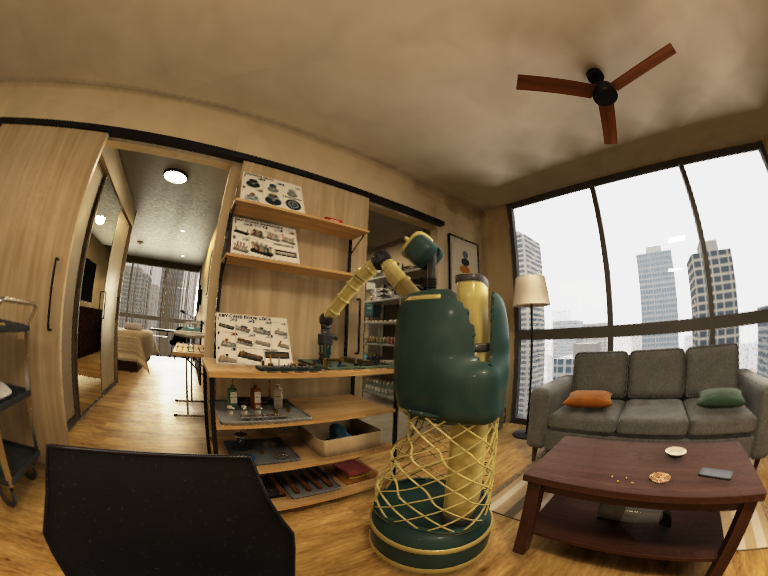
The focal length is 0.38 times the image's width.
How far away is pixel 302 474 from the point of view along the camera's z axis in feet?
5.01

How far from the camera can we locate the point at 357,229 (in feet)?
6.36

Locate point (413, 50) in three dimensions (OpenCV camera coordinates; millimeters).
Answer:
(168, -1353, 1287)

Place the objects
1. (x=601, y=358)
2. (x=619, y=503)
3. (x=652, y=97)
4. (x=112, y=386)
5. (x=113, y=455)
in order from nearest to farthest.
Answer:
(x=113, y=455) < (x=619, y=503) < (x=652, y=97) < (x=601, y=358) < (x=112, y=386)

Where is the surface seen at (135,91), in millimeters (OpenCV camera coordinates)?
(-1774, -1403, 1215)

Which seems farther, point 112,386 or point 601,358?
point 112,386

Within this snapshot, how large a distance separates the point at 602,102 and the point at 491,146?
3.563ft

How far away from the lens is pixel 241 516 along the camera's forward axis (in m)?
0.32

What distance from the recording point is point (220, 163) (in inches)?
66.43

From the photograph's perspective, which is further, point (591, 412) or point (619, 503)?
point (591, 412)

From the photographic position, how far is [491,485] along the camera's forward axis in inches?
38.50

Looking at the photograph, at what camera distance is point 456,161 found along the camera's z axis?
245.6cm

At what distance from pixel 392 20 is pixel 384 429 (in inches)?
130.38

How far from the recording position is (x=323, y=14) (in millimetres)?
1025

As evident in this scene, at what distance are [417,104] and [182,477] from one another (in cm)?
220.0

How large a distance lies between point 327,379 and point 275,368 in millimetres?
756

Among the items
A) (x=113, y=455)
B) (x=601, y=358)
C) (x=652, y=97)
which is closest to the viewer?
(x=113, y=455)

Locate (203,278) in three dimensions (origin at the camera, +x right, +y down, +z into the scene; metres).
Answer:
(-3.640, -0.192, 5.160)

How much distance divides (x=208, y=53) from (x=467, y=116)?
181.2cm

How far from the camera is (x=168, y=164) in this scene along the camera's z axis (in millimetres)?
2258

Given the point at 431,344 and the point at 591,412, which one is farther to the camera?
the point at 591,412

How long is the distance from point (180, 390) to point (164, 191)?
8.867ft

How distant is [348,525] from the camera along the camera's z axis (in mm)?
1125
